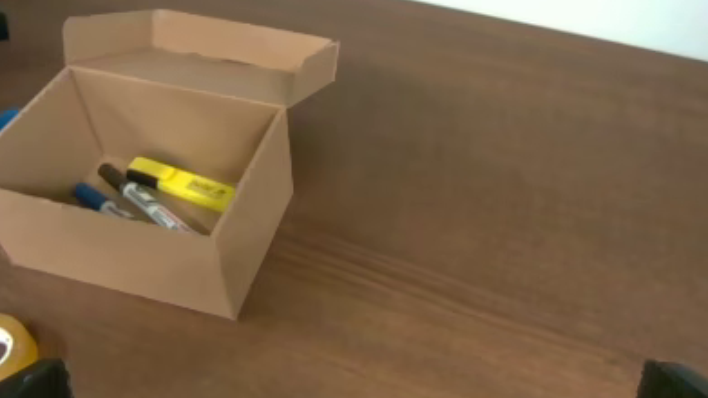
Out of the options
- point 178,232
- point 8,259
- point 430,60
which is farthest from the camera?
point 430,60

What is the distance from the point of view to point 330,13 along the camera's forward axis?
0.719 meters

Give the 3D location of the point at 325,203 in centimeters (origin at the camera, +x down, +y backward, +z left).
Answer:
(0.3, -51.9, 2.5)

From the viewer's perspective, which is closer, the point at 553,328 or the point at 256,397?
the point at 256,397

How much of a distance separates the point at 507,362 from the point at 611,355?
77 mm

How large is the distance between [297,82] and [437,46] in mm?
240

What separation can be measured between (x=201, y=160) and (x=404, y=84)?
0.777 ft

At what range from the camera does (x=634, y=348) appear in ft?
1.421

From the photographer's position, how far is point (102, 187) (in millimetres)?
526

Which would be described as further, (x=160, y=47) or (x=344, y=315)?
(x=160, y=47)

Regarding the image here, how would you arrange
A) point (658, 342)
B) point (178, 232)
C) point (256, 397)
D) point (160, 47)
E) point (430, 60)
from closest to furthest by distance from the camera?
point (178, 232) < point (256, 397) < point (658, 342) < point (160, 47) < point (430, 60)

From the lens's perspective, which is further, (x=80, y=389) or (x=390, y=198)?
(x=390, y=198)

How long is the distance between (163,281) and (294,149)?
0.628ft

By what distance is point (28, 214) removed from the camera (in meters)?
0.405

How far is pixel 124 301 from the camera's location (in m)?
0.453

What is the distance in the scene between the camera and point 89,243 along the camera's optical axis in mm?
412

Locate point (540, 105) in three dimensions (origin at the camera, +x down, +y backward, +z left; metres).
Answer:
(-0.098, -0.609, -0.195)

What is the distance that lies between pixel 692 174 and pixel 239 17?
1.728ft

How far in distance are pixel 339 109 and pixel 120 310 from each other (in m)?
0.284

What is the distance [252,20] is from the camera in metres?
0.705

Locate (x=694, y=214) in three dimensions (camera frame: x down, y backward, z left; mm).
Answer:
(13, -516, -302)

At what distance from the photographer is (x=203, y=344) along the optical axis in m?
0.432

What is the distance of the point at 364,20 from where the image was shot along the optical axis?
0.708 meters
